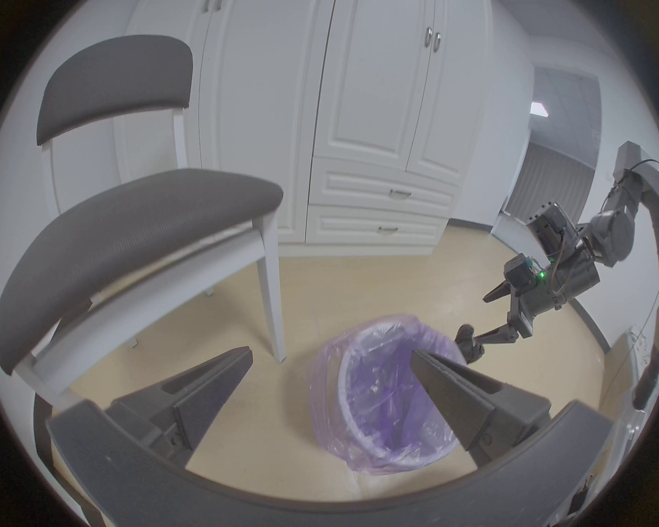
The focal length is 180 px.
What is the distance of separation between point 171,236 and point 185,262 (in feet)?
0.153

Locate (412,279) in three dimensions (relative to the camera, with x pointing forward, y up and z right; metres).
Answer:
(0.816, -0.074, 0.408)

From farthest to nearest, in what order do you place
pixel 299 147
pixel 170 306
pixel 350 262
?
pixel 350 262 > pixel 299 147 > pixel 170 306

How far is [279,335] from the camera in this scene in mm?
371

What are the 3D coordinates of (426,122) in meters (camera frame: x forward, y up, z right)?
(0.549, 0.582, 0.401)

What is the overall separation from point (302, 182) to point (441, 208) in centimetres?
72.0

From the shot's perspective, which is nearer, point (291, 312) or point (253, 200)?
point (253, 200)

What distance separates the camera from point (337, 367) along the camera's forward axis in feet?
0.779

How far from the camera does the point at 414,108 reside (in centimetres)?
51.0

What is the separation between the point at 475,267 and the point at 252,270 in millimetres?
1370

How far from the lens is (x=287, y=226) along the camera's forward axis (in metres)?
0.729

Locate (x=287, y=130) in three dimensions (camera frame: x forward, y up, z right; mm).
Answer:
(503, 448, -138)

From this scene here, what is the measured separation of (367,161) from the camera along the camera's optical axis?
0.619 meters

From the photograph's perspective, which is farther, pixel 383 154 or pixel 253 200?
pixel 383 154

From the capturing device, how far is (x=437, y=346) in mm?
264

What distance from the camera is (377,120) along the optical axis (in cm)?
53.0

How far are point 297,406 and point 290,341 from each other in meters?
0.187

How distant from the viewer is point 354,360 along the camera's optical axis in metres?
0.247

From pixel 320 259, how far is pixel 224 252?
674 mm

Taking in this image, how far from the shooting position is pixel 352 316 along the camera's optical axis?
605 mm

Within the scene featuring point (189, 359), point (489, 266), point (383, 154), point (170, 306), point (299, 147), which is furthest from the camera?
point (489, 266)

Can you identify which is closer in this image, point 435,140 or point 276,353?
point 276,353

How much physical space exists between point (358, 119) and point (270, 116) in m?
0.301
